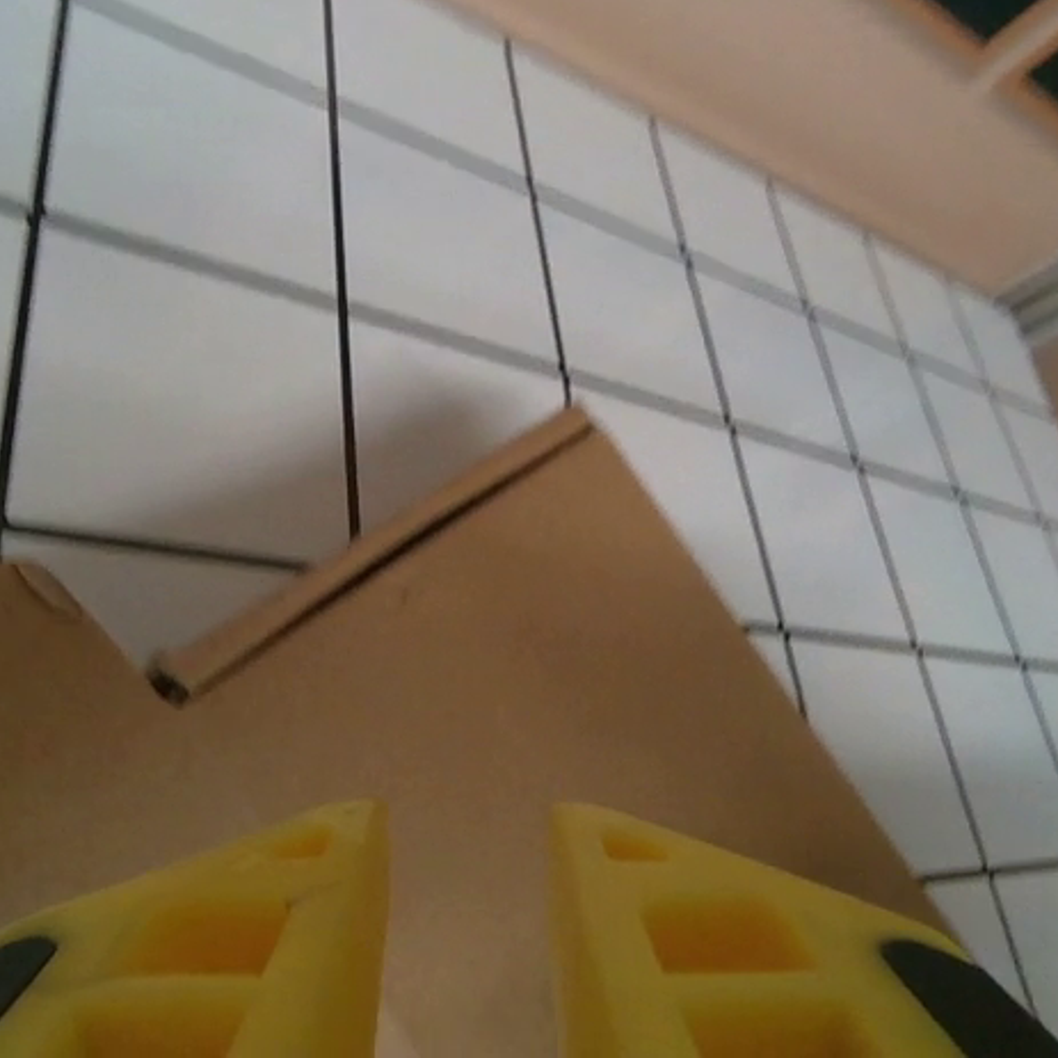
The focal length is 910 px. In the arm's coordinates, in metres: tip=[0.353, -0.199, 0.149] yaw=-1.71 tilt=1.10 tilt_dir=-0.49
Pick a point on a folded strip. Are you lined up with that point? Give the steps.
Folded strip: at (378, 560)
Spot straight below the gripper: (96, 942)
Gap right in the picture ≈ 0.040 m
Gap up in the picture ≈ 0.085 m
Picture right, in the arm's axes = (cos(yaw), sin(yaw)) = (cos(-1.71), sin(-1.71)) = (-0.139, -0.990)
Picture up, in the arm's axes = (-sin(yaw), cos(yaw)) = (0.990, -0.139)
Move = gap right × picture right + gap up × picture up = 0.040 × (-0.139, -0.990) + 0.085 × (0.990, -0.139) = (0.079, -0.051) m
Goal = tip + move = (0.353, -0.199) + (0.079, -0.051) = (0.432, -0.250) m
Distance to move = √(0.079² + (-0.051)²) = 0.094 m
Lined up (within 0.02 m)? 0.094 ≥ 0.02, so no
